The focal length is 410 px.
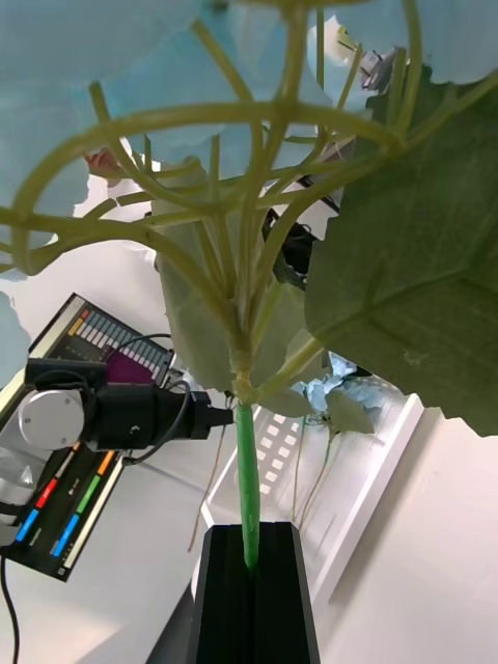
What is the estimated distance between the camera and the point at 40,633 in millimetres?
2056

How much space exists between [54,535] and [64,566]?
14.6 centimetres

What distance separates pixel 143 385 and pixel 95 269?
1.683 meters

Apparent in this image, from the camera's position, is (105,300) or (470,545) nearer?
(470,545)

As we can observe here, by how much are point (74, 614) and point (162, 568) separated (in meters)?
0.486

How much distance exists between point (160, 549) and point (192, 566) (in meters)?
0.230

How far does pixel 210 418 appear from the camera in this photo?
55.1 centimetres

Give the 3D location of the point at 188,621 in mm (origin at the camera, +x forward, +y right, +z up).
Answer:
(2118, -291, -1517)

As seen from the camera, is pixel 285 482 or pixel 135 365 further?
pixel 135 365

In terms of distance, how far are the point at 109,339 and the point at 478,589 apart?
1837mm

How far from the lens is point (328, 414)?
67.7cm

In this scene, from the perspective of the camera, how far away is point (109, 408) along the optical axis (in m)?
0.494

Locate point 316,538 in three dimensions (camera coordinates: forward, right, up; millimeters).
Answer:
(589, 106, -299)

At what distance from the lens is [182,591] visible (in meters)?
2.293

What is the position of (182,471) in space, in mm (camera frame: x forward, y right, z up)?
(2212, -335, -751)

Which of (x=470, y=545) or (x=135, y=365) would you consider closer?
(x=470, y=545)

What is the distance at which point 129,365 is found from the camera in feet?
6.506

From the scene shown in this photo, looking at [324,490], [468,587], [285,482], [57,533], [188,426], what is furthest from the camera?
[57,533]

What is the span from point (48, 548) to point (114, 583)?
1.948ft

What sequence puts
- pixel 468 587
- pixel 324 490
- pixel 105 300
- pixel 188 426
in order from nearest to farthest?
pixel 468 587, pixel 188 426, pixel 324 490, pixel 105 300

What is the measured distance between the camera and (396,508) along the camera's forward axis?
20.11 inches

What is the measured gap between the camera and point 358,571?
510 mm

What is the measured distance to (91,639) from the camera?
7.041 ft
